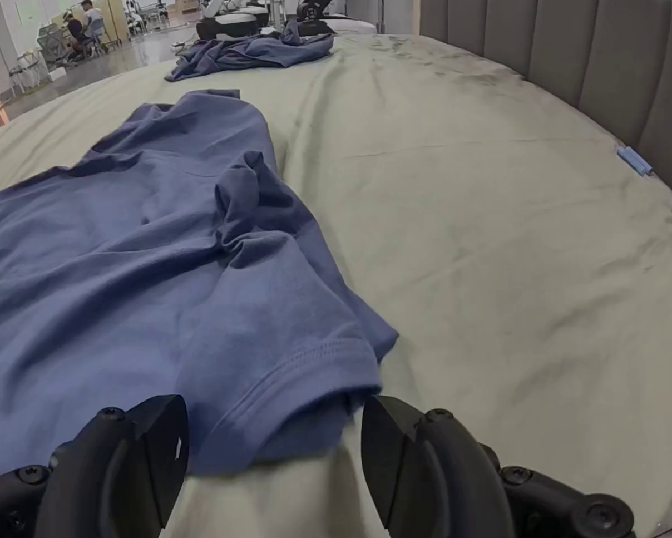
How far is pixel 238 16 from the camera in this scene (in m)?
2.80

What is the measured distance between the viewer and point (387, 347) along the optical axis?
0.508 feet

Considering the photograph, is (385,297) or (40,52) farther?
(40,52)

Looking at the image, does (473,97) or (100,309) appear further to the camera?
(473,97)

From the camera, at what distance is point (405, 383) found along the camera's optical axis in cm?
14.8

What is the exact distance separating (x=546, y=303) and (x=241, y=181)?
0.21m

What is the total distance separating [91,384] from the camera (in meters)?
0.12

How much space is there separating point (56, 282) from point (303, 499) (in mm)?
200

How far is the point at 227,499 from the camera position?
0.10m

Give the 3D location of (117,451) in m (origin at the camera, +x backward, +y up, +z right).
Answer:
(-0.056, -0.046, -0.051)

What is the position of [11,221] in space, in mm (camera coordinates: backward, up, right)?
(-194, 49, -316)

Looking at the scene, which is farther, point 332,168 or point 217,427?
point 332,168

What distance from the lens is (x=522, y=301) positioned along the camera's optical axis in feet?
0.61

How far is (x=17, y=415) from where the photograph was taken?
0.324 ft

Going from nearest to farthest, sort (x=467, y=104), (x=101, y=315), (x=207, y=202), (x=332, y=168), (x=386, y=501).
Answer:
(x=386, y=501) < (x=101, y=315) < (x=207, y=202) < (x=332, y=168) < (x=467, y=104)

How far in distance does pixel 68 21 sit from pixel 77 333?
7.15 metres

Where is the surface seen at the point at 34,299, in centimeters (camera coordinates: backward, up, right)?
(-14.5, -2.2, -20.1)

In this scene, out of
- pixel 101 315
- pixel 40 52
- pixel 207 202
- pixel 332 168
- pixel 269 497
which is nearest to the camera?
pixel 269 497

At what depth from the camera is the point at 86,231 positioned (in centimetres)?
19.2

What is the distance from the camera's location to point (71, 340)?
0.13 metres

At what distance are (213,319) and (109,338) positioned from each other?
0.07 metres

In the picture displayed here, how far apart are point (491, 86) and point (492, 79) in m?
0.06

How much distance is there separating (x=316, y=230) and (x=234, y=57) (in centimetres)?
53.3
